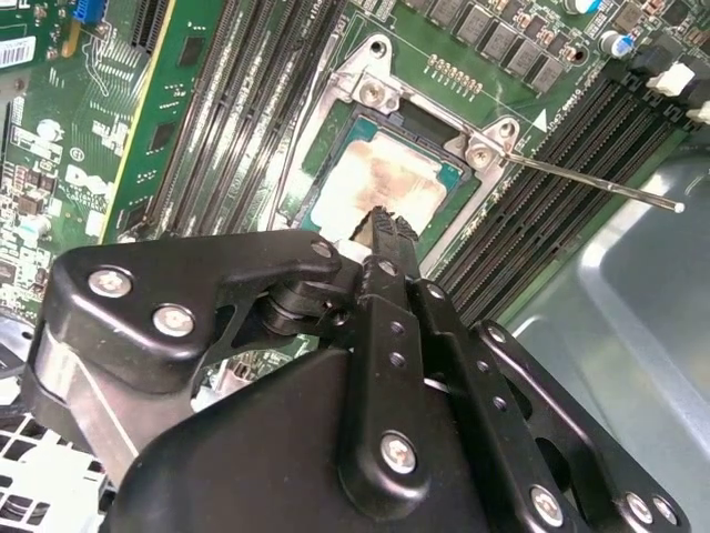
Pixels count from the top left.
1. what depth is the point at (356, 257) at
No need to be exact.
14 centimetres.
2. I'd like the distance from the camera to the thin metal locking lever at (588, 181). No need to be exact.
12 centimetres.
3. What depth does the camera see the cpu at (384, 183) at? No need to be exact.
17 centimetres.
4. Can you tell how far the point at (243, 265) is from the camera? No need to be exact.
9 centimetres.
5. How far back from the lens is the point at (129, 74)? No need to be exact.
15 centimetres.
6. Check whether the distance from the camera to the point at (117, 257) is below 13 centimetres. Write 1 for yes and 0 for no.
1
